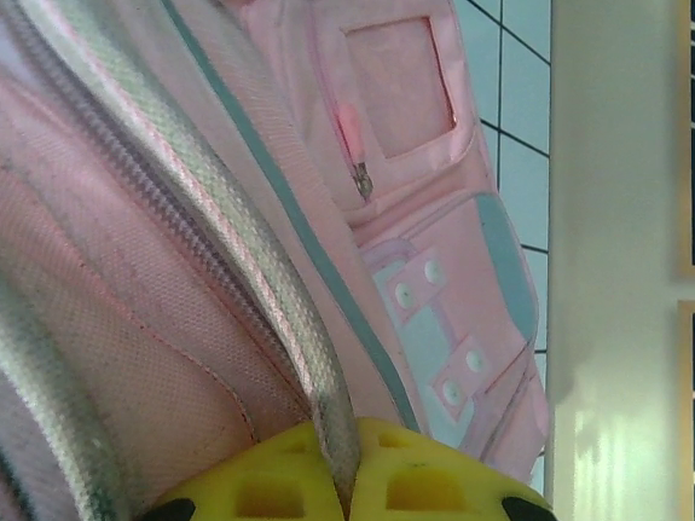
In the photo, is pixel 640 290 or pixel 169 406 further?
pixel 640 290

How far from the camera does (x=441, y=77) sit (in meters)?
0.301

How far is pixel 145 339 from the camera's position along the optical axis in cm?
8.4

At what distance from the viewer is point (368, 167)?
0.820 ft

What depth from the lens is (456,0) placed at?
39.7 centimetres

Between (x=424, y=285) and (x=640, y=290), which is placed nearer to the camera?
(x=424, y=285)

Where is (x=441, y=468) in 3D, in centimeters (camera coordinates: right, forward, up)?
(1.4, 7.0, -3.1)

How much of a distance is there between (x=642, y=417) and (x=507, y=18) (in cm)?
39.6

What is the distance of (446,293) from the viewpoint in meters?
0.279

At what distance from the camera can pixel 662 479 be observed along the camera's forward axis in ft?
1.422

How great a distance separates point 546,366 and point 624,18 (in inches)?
14.59

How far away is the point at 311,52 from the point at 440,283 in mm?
141

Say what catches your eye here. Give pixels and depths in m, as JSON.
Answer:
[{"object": "pale reflective strip", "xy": [316, 387], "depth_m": 0.077}]

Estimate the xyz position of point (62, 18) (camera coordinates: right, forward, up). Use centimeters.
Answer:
(-4.9, 8.1, 4.2)

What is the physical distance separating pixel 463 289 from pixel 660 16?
39.8cm

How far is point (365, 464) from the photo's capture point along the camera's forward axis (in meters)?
0.071

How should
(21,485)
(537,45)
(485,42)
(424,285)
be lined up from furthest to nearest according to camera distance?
1. (537,45)
2. (485,42)
3. (424,285)
4. (21,485)

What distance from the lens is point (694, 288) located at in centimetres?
43.5
